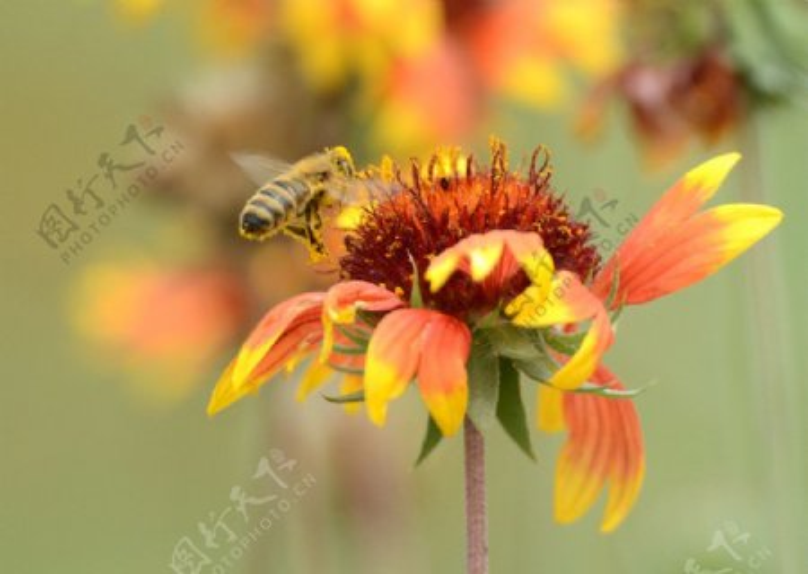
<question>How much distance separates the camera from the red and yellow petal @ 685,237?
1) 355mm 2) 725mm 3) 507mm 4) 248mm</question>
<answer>4</answer>
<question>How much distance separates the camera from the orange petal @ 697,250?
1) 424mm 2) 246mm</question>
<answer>2</answer>
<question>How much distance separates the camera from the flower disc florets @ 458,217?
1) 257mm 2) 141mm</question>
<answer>1</answer>
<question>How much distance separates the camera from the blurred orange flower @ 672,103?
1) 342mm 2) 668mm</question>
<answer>1</answer>
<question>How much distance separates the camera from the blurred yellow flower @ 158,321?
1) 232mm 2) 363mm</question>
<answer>2</answer>
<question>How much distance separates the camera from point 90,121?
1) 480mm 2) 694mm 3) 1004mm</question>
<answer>1</answer>
